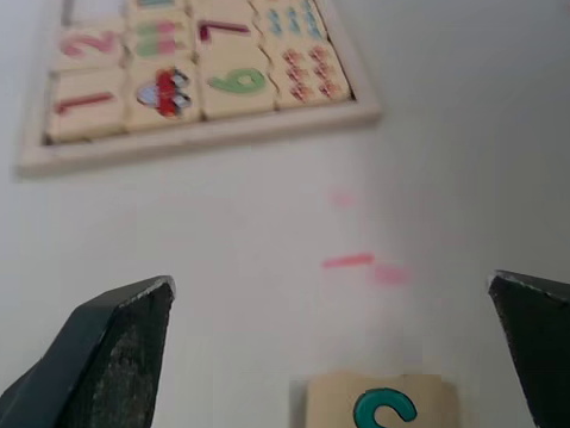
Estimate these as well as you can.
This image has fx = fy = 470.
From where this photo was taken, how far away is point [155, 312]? 9.0 centimeters
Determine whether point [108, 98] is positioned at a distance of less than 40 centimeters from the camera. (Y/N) Y
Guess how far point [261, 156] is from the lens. 16.5 centimeters
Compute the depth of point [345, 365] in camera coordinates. 11.9 centimeters
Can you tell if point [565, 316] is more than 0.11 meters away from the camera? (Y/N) N
